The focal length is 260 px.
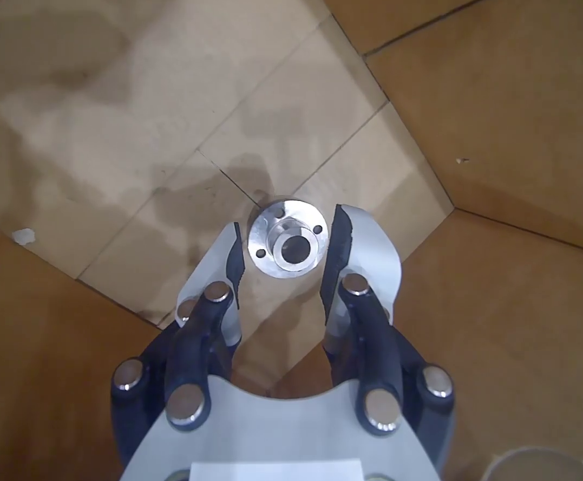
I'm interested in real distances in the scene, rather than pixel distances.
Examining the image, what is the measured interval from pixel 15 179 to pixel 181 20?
12.2 centimetres

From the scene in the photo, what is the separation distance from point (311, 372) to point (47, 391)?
0.166 m

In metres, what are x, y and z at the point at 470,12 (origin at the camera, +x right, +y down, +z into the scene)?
(0.067, -0.084, 0.085)

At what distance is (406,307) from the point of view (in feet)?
0.630

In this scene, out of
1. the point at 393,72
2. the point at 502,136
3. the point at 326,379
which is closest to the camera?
the point at 502,136

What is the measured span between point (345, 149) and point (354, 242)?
92 mm

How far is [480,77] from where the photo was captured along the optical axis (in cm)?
10.4

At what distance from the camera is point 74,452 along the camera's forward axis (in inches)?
3.63

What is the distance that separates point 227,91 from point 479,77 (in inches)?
4.92

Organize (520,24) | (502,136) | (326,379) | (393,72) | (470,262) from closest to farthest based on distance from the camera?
(520,24), (502,136), (393,72), (470,262), (326,379)

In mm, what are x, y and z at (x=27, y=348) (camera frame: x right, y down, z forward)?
(-114, 47, 105)

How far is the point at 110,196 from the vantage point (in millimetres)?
143

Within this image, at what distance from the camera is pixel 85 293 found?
0.498 feet

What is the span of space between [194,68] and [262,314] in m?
0.166

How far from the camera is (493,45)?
89 mm

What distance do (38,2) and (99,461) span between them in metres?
0.206

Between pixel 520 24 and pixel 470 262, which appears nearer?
pixel 520 24

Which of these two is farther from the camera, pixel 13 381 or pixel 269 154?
pixel 269 154

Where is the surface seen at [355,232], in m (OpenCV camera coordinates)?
(0.025, -0.003, 0.107)

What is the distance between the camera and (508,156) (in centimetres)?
12.6

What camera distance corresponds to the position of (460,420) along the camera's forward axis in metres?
0.130

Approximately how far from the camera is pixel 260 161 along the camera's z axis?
6.27 inches

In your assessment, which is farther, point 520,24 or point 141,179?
point 141,179
